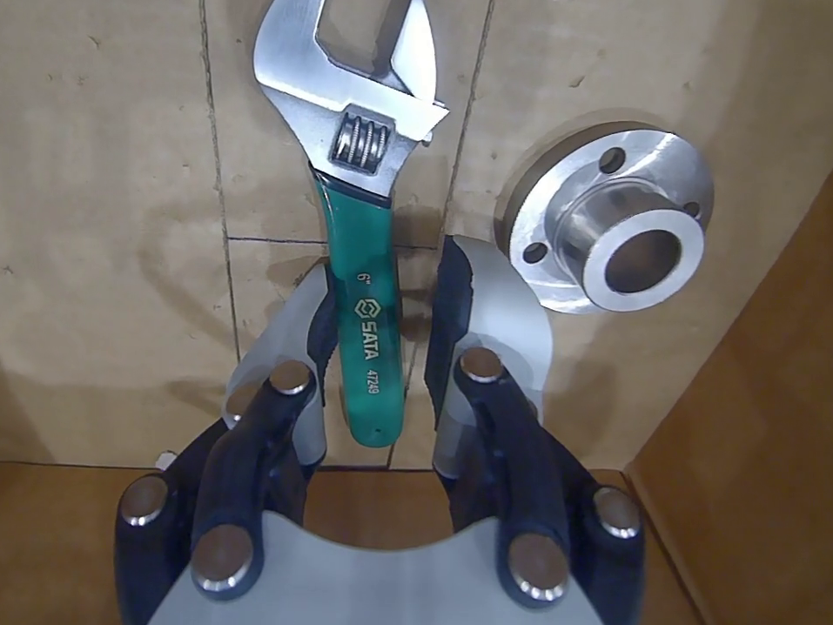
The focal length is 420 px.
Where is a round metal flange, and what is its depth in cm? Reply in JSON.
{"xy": [604, 222], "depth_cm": 9.6}
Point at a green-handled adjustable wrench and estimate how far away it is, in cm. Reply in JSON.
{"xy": [357, 126], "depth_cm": 9.4}
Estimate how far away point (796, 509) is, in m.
0.117
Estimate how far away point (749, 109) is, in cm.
10.1
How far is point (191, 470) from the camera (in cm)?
7.6
